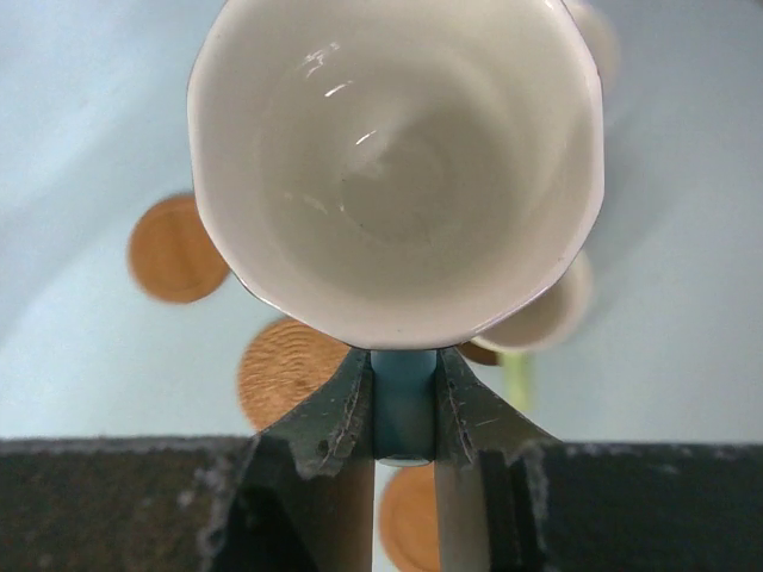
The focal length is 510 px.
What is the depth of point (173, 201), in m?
0.427
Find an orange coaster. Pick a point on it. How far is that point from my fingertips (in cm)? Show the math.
Where the fingertips would meet: pixel (406, 347), depth ~ 14.9 cm
Orange coaster: pixel (178, 265), depth ~ 41.8 cm
Forward = object depth - fingertip depth = 41.8 - 14.9 = 26.9 cm
Right of the fingertips ~ -18.8 cm
Down from the fingertips ~ -3.6 cm
Straight-line distance = sqrt(forward**2 + right**2 + down**2) = sqrt(26.9**2 + (-18.8)**2 + (-3.6)**2) = 33.0 cm
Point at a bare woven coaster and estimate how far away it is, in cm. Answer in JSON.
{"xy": [293, 356], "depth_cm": 40.0}
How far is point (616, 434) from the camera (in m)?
0.378
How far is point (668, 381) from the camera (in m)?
0.381
